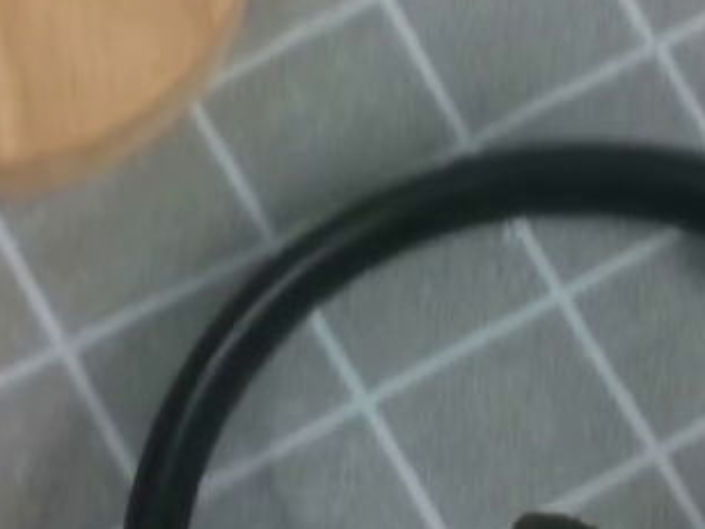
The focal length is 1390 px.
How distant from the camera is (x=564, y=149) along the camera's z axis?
25.8cm

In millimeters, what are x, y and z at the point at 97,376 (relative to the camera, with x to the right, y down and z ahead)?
(-47, 21, 255)

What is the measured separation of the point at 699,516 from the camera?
251 millimetres

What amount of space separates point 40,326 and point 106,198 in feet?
0.090

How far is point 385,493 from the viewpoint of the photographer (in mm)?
249

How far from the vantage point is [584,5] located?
0.278m

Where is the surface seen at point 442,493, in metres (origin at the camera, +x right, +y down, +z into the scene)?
(0.016, 0.041, 0.249)

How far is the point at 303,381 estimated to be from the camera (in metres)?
0.255

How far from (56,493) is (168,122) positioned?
0.240ft

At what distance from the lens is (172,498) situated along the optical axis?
0.781ft

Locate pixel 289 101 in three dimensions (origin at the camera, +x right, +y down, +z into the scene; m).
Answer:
(-0.012, -0.031, 0.271)

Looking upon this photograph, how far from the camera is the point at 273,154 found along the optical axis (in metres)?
0.268

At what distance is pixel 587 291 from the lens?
0.261m

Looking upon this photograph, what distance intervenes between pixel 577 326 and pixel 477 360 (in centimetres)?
2.0

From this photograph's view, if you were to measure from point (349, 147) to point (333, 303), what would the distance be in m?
0.031

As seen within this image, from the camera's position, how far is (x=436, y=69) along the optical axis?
0.273m

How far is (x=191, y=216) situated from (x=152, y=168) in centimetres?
1.2

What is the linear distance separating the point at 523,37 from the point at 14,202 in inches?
4.05
